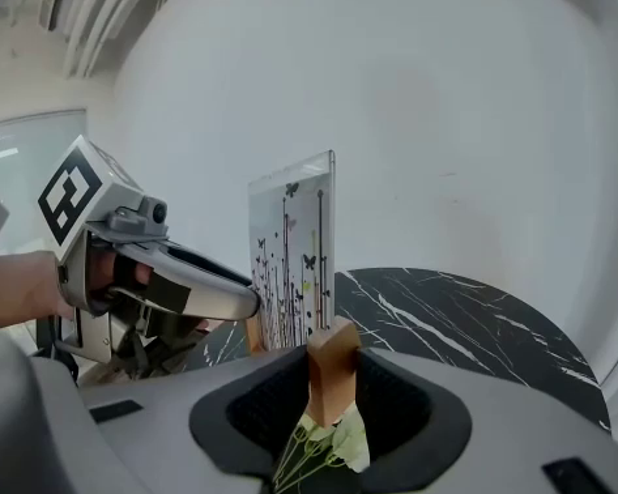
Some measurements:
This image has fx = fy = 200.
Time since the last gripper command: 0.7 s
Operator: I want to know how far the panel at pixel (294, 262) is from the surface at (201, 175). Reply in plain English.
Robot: Approximately 98.8 centimetres.
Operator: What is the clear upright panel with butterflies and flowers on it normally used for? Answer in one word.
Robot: Decoration
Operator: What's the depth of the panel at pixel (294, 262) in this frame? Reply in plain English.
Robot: I'd say 11.7 centimetres.
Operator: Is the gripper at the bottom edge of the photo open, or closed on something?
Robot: Closed on a wooden block
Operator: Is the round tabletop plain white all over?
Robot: No, it's black with white veins
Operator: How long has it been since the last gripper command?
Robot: It has been 0.7 seconds since the last gripper command.
